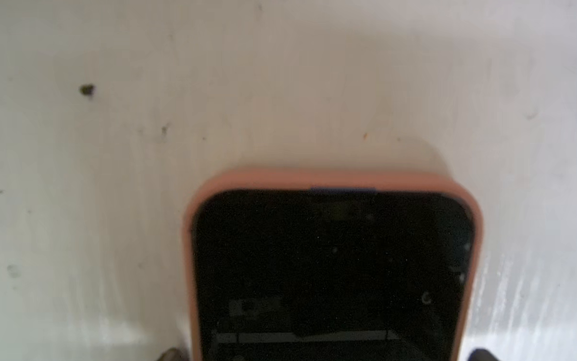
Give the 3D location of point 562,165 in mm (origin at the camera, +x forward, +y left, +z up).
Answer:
(82, -78, 4)

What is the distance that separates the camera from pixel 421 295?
0.270 ft

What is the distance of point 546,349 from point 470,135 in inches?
3.16

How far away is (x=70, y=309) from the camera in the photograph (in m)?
0.097

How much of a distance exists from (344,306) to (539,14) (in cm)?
8.3

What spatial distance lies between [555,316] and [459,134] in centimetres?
7.2

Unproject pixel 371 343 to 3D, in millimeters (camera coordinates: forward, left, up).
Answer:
(86, -24, -42)

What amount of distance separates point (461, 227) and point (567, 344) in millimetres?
71

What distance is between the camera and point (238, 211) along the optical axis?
0.078m

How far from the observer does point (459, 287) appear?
8.1 centimetres

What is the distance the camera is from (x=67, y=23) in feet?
0.252

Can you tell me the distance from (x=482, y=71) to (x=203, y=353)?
0.326ft

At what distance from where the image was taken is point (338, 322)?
0.279 feet

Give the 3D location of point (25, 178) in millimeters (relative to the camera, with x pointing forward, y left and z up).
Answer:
(87, 63, 0)

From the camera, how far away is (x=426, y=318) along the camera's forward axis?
84 mm

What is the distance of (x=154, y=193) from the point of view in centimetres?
8.8

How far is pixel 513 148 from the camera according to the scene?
0.266 ft

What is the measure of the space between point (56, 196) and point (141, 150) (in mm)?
24
